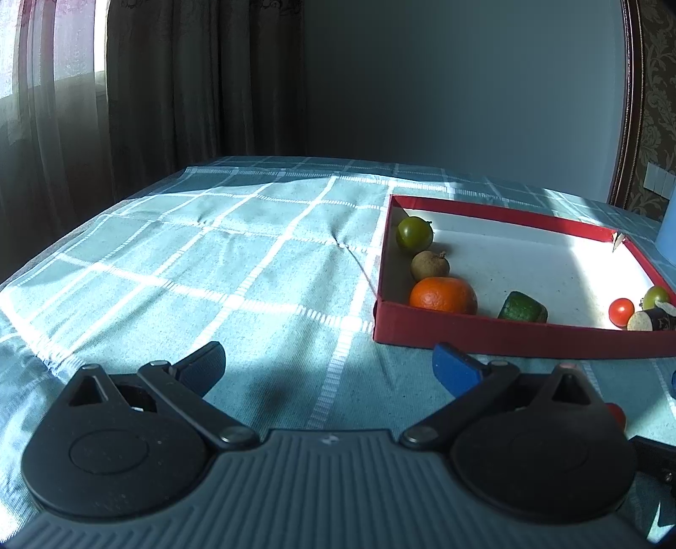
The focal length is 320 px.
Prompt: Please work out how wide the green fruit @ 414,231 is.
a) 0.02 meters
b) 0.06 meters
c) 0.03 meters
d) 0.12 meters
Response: c) 0.03 meters

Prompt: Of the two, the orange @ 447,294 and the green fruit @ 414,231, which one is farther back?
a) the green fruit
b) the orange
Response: a) the green fruit

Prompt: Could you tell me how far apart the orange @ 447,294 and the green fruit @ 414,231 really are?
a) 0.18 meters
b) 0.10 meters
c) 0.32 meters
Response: b) 0.10 meters

